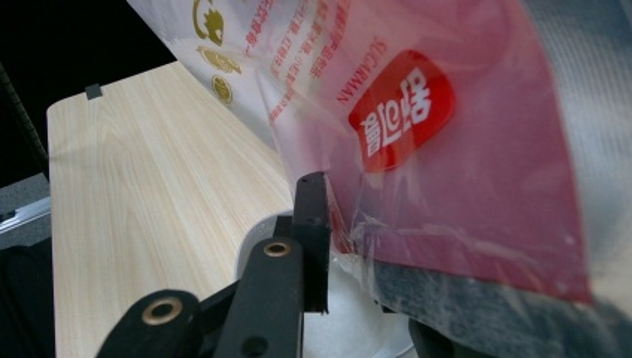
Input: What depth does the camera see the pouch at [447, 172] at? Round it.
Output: 6cm
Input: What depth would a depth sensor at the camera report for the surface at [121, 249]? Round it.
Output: 28cm
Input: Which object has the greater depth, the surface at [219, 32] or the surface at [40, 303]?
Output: the surface at [40, 303]
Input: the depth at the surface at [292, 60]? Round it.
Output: 10cm
